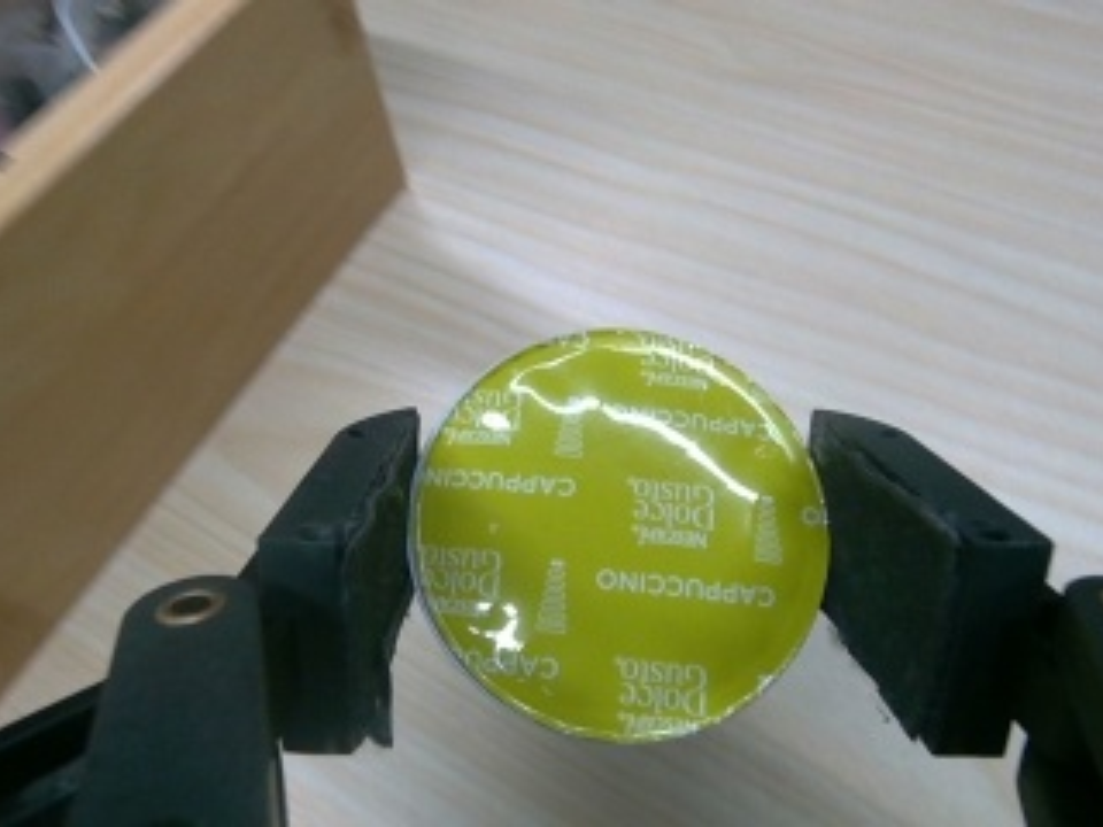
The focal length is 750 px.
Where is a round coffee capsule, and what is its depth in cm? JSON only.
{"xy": [622, 518], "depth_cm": 8.1}
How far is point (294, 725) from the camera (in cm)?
6.8
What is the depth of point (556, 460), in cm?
8.3
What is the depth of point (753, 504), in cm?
8.1
